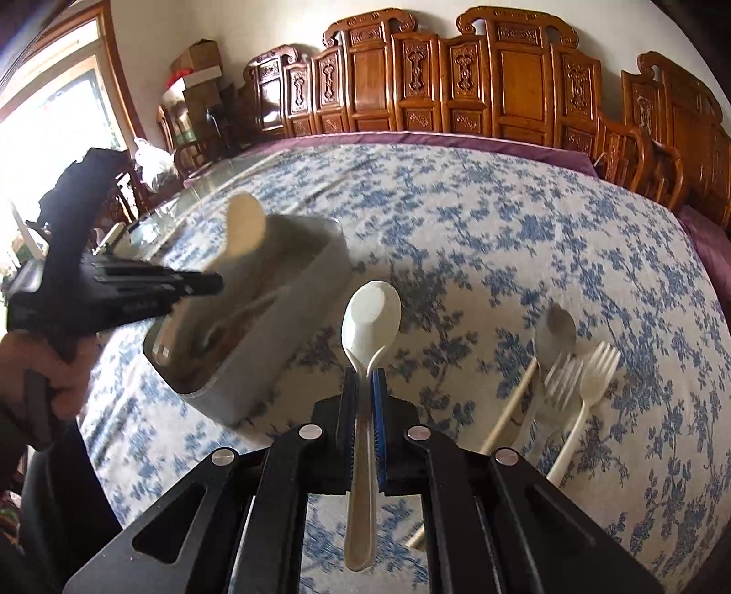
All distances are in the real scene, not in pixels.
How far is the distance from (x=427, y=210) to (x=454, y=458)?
334mm

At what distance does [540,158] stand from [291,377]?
99.2 centimetres

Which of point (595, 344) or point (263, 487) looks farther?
point (595, 344)

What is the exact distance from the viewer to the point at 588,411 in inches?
5.78

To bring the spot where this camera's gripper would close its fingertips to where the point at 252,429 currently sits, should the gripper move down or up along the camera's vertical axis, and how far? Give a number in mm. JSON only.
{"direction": "down", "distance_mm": 56}

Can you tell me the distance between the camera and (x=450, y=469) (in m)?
0.062

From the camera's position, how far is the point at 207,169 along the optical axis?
1304 mm

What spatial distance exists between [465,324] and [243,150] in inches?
71.90

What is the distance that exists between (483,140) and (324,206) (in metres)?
0.846

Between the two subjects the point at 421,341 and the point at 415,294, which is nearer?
the point at 421,341

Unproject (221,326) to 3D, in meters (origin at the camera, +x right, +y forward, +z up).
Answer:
(-0.149, 0.268, -0.019)

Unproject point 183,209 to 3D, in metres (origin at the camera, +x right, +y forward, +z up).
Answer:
(-0.483, 0.609, 0.267)

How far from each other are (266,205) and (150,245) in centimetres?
30.8

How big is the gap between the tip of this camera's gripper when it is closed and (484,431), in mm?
96

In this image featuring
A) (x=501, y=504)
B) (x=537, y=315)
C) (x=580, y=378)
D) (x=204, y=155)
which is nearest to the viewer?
(x=501, y=504)

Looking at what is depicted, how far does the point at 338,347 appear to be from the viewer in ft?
0.753

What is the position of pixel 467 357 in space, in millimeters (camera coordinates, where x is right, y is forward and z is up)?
(78, 201, -37)

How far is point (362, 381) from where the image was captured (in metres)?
0.122

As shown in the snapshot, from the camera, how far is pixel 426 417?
17.7 cm

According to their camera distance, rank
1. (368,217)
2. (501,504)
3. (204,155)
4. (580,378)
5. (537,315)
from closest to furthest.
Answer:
(501,504) < (580,378) < (537,315) < (368,217) < (204,155)

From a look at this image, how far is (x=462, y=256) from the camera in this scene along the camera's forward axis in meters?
0.277

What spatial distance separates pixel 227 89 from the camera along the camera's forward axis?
138.8 cm

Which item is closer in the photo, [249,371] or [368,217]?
[249,371]

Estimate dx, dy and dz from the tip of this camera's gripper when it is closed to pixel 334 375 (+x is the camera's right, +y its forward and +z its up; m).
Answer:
(-0.024, 0.084, -0.015)

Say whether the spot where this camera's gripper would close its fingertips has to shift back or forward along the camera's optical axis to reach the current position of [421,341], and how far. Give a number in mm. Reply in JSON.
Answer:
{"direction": "forward", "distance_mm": 90}

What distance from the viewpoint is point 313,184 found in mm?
482
